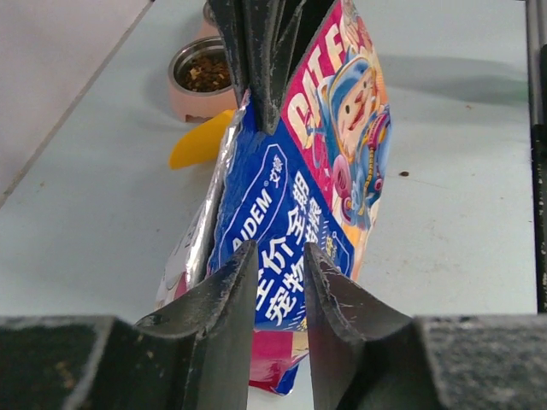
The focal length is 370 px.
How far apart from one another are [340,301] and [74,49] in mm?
712

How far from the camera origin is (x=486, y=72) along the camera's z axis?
564 millimetres

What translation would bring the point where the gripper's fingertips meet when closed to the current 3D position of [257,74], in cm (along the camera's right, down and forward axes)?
(-0.8, -7.2, 0.4)

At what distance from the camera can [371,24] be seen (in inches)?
25.77

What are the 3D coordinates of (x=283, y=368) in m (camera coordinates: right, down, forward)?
(0.009, 0.147, 0.328)

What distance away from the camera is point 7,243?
1.659 feet

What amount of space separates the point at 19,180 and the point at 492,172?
0.68m

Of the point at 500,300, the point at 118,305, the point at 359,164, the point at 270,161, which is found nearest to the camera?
the point at 270,161

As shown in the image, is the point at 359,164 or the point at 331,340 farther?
the point at 359,164

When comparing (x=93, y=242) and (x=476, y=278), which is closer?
(x=476, y=278)

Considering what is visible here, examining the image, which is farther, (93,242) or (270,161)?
(93,242)

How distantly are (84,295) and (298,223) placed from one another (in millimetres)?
360

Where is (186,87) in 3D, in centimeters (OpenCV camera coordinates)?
(-13.6, -18.4, 57.9)

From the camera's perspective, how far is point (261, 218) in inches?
7.30

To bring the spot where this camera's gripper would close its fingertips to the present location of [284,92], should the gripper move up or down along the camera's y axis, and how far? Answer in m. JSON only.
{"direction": "up", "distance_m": 0.071}

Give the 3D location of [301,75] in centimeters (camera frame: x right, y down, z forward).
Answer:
(1.5, -7.2, 20.5)

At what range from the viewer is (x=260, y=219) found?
184mm

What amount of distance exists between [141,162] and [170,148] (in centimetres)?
4.8

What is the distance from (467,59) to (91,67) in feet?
2.13

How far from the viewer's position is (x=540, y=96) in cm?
52.7

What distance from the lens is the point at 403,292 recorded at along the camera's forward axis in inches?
16.11

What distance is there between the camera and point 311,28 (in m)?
0.18

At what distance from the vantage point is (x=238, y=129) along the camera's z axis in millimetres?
158

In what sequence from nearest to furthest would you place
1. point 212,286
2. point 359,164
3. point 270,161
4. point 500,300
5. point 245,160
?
point 212,286
point 245,160
point 270,161
point 359,164
point 500,300

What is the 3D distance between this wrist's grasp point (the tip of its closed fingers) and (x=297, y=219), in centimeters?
6.5

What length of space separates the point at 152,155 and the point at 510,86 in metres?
0.55

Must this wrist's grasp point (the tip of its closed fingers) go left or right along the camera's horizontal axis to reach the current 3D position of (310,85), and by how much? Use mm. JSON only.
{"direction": "right", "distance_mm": 21}
